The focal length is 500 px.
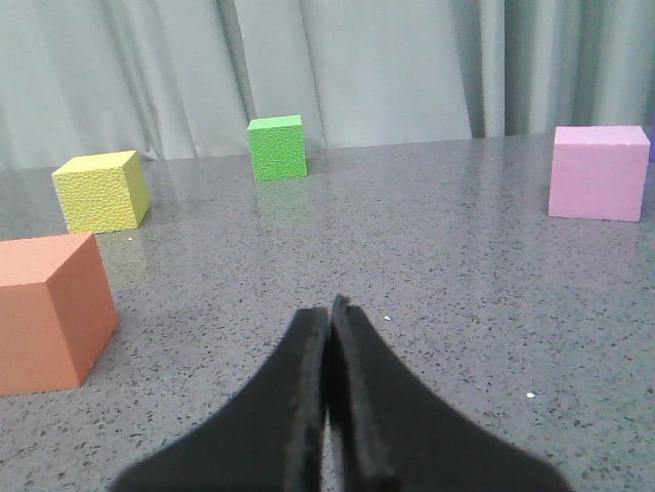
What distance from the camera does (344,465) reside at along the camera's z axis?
0.09 meters

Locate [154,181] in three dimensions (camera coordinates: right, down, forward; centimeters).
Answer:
(-21.3, -5.0, 61.4)

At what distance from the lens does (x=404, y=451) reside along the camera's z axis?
0.202ft

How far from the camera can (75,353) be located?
25.6cm

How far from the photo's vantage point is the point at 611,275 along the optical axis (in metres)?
0.31

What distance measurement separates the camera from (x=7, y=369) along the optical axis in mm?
251

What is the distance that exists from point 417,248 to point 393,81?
0.35 meters

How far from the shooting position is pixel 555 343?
0.835 feet

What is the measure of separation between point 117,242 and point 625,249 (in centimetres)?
39.6

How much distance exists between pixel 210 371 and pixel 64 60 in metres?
0.58

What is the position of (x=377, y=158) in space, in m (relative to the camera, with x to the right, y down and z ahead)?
(0.060, -0.080, 0.616)

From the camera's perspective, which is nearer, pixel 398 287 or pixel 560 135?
pixel 398 287

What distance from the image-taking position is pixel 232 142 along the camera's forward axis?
69.8cm

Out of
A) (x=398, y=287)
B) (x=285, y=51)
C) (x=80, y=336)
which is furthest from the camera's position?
(x=285, y=51)

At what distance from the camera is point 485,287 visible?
0.31 metres

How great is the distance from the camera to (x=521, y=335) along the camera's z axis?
0.860 ft

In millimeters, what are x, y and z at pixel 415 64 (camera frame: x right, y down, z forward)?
(111, -203, 643)

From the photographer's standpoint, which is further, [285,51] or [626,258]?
[285,51]

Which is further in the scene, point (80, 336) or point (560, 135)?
point (560, 135)

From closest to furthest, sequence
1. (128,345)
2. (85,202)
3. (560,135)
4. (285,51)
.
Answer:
1. (128,345)
2. (560,135)
3. (85,202)
4. (285,51)

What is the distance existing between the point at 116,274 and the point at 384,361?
0.34m

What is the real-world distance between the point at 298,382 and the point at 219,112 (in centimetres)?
64.0

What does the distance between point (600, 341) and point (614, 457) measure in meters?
0.07
